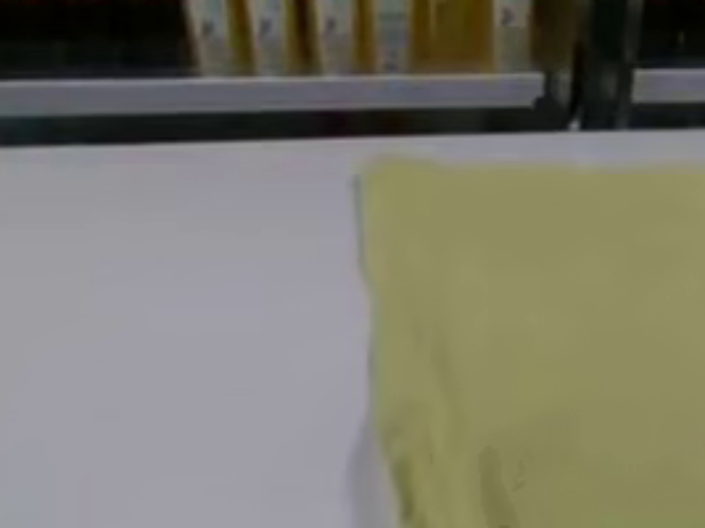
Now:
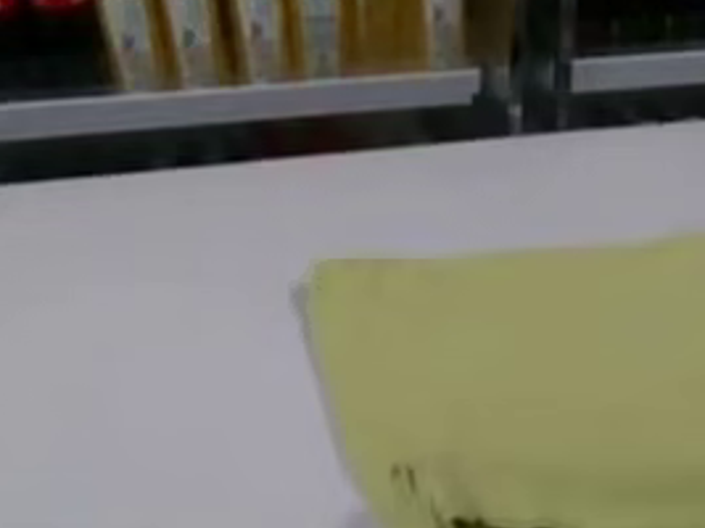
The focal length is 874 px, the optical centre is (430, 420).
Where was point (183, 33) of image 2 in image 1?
[260, 22]
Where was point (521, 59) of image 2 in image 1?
[584, 67]
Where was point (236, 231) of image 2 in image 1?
[274, 198]
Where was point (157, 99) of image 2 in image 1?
[231, 84]
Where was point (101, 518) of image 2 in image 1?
[107, 428]
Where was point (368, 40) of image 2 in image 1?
[437, 40]
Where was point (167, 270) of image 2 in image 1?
[204, 228]
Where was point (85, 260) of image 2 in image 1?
[132, 214]
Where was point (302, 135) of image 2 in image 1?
[368, 129]
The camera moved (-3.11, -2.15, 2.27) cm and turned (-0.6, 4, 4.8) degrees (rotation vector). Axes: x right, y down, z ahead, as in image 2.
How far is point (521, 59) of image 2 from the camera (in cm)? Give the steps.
In image 1: (584, 67)
Lens distortion: small
With the camera's turn undone = (584, 67) rotated by (0.6, -4, -4.8) degrees = (492, 50)
Parallax in x = 492 - 521 = -29 px
Pixels from centre = 492 - 430 = 62 px
Depth = (focal length * move right - pixels from centre * move ahead) / parallax = (874 * (-3.11) - 62 * 2.27) / (-29) = (-2718.14 - 140.74) / (-29) = -2858.88 / (-29) = 98.6 cm
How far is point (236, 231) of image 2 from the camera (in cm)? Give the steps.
In image 1: (274, 198)
Lens distortion: small
With the camera's turn undone = (274, 198) rotated by (0.6, -4, -4.8) degrees = (191, 201)
Parallax in x = 191 - 236 = -45 px
Pixels from centre = 191 - 430 = -239 px
Depth = (focal length * move right - pixels from centre * move ahead) / parallax = (874 * (-3.11) - (-239) * 2.27) / (-45) = (-2718.14 - (-542.53)) / (-45) = -2175.61 / (-45) = 48.3 cm
